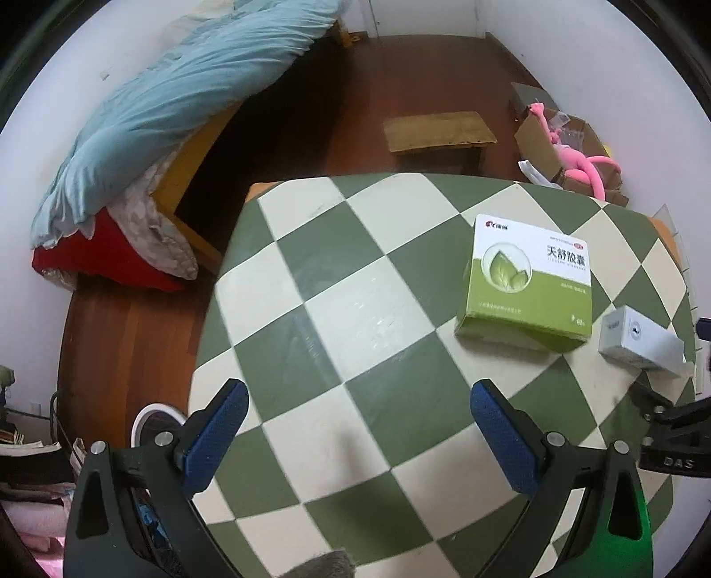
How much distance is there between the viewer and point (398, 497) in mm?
161

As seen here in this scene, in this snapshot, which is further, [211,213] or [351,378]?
[211,213]

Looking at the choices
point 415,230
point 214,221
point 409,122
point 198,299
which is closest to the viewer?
point 415,230

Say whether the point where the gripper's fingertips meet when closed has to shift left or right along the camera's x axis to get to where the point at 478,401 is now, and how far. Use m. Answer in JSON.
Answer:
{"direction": "right", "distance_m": 0.051}

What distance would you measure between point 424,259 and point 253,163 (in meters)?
1.035

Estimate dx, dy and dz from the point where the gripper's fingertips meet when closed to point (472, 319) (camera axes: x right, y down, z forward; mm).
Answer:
(65, -25, 15)

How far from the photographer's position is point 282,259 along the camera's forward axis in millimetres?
244

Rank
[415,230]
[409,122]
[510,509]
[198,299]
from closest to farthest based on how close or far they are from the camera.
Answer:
[510,509], [415,230], [409,122], [198,299]

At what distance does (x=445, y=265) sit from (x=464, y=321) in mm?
73

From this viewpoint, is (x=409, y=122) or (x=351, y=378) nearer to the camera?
(x=351, y=378)

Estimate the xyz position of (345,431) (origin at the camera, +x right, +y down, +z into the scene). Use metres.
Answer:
(-0.009, 0.096, 0.186)

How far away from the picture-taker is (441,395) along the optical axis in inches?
7.13

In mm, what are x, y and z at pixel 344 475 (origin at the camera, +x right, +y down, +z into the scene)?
(-10, 130, 174)

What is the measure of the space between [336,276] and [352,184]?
10.3 centimetres

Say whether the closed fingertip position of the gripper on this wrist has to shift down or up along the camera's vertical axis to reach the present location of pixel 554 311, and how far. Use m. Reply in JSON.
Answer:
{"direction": "up", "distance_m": 0.030}

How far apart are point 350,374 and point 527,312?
131mm

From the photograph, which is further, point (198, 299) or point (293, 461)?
point (198, 299)

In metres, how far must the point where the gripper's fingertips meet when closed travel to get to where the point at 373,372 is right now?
0.069

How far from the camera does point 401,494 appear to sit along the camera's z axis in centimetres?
16.2

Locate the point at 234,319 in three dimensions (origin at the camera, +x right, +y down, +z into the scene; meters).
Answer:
(-0.115, 0.016, 0.235)

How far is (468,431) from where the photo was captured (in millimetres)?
168

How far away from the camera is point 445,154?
59.8 centimetres

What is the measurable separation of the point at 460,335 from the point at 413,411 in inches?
2.57

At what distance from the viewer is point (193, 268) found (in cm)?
59.1

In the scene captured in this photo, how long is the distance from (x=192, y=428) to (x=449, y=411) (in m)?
0.164

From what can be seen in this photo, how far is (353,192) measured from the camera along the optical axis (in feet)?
0.833

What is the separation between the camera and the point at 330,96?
104.9 centimetres
